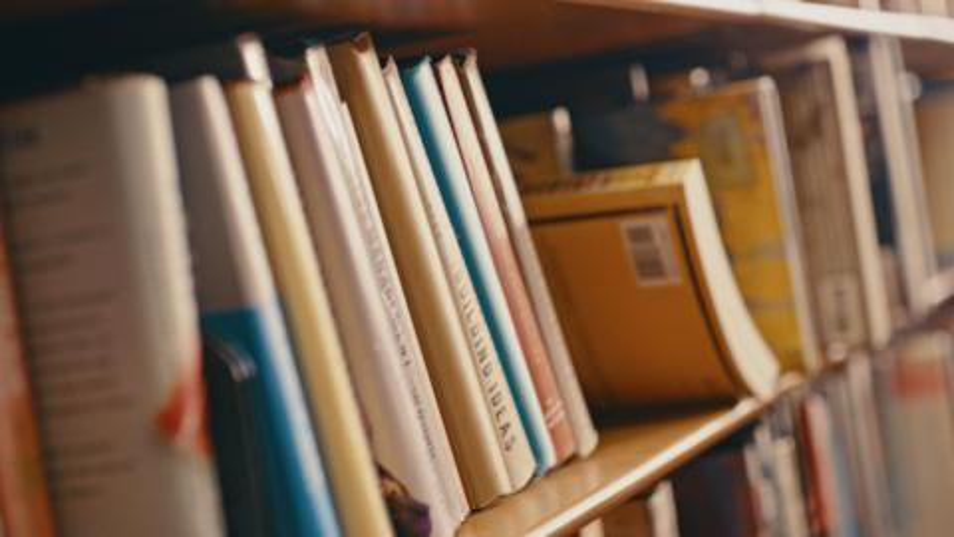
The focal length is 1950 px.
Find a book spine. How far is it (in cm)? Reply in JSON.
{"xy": [420, 269], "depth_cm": 104.2}
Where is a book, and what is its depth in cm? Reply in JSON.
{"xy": [388, 277], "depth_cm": 100.7}
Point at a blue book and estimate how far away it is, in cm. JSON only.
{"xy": [477, 253], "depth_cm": 109.4}
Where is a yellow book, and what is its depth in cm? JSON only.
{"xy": [752, 205], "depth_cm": 140.0}
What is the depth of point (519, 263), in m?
1.15
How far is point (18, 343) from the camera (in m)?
0.85
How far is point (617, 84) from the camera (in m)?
1.51
